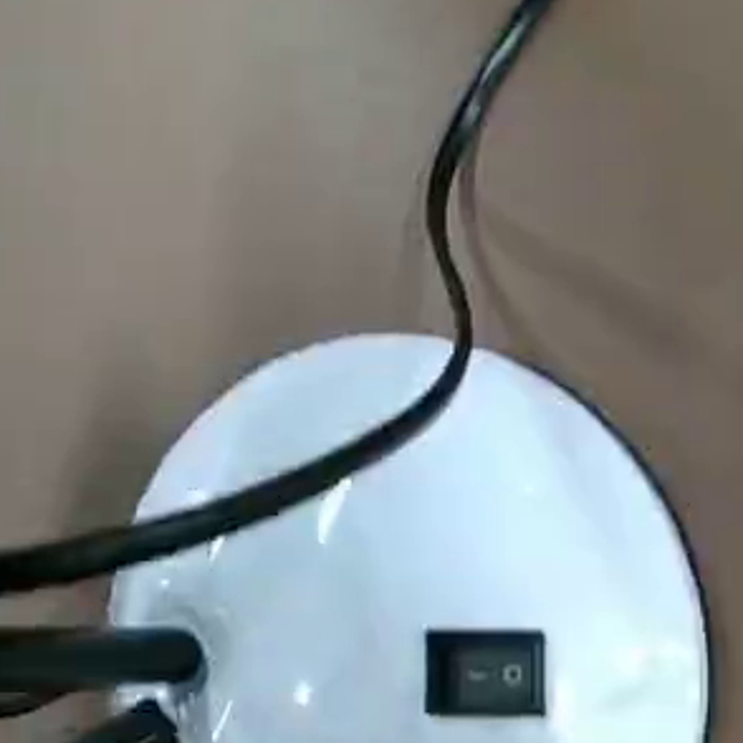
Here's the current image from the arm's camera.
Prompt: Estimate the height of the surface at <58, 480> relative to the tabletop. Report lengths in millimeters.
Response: It's 0 mm up.

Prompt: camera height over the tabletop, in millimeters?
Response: The camera is at 194 mm.

